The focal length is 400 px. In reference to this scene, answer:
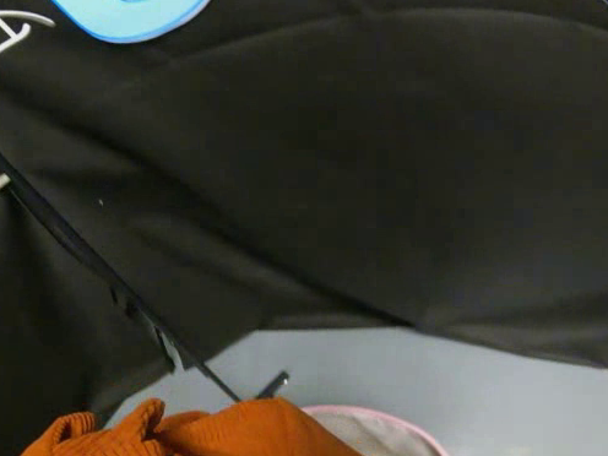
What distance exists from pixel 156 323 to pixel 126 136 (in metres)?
0.675

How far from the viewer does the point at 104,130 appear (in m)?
0.704

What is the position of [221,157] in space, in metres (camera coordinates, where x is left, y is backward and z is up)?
(0.157, -0.767, 0.161)

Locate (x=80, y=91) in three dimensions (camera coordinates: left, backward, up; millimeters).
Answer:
(397, -634, 322)

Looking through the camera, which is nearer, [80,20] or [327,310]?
[80,20]

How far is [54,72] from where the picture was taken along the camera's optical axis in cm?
59.7

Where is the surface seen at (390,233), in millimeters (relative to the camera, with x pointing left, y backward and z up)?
(-192, -852, -8)

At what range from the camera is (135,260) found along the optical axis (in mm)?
930

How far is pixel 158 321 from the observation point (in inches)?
43.22

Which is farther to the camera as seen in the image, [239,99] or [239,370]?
[239,370]

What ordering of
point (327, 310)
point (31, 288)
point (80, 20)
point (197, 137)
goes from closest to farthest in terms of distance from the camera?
point (80, 20) → point (197, 137) → point (31, 288) → point (327, 310)

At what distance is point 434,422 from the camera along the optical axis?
1028mm

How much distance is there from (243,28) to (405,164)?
0.361 m

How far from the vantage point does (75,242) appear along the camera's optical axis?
807mm

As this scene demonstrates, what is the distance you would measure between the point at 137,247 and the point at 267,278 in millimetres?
394

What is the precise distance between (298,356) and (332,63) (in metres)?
1.139

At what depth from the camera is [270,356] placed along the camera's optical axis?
1394 millimetres

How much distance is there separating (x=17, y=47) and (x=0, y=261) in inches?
24.42

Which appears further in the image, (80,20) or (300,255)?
(300,255)

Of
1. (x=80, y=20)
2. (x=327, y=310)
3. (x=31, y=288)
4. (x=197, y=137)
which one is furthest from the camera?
(x=327, y=310)

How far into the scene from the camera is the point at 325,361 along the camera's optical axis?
1318 millimetres

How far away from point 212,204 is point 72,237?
1.129 ft

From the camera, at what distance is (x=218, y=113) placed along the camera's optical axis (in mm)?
673
